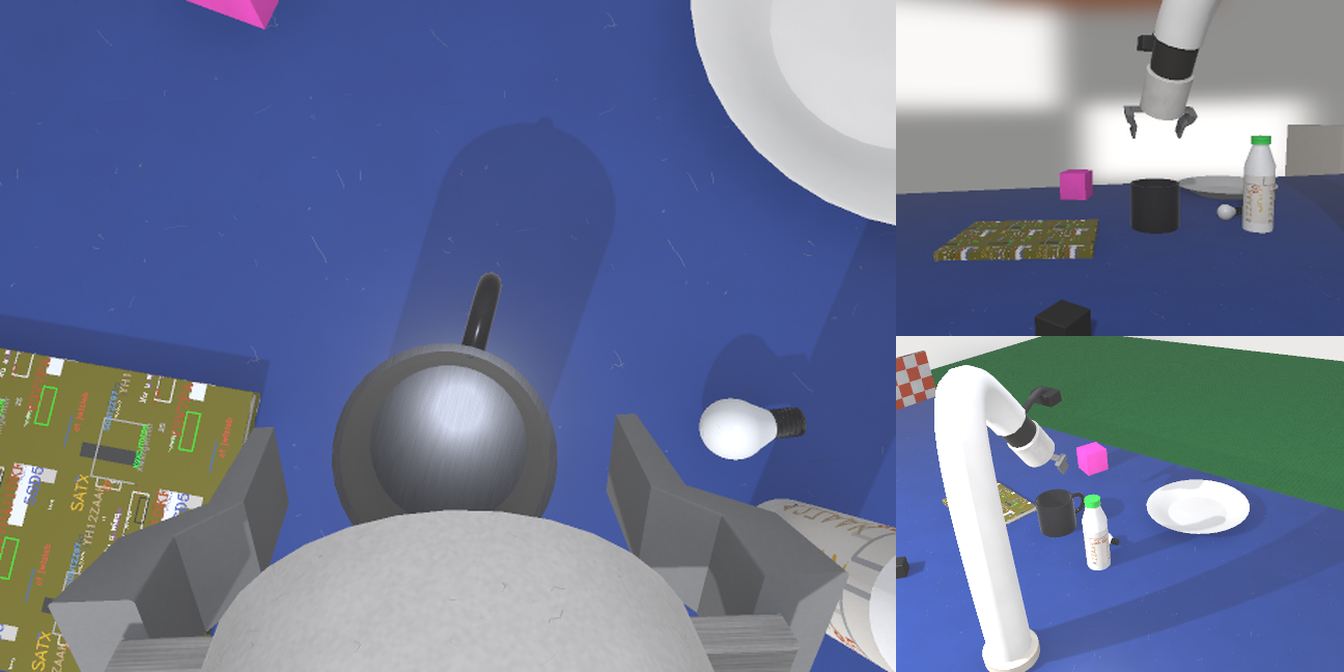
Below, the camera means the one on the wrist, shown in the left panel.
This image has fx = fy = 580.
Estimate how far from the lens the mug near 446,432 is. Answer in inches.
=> 11.1 in
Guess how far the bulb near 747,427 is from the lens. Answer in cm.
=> 25.6 cm
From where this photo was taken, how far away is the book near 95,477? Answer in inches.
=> 10.8 in
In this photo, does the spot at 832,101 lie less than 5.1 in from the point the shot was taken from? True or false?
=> false
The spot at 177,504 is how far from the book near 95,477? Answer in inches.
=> 1.7 in
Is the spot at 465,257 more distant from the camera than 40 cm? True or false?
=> false
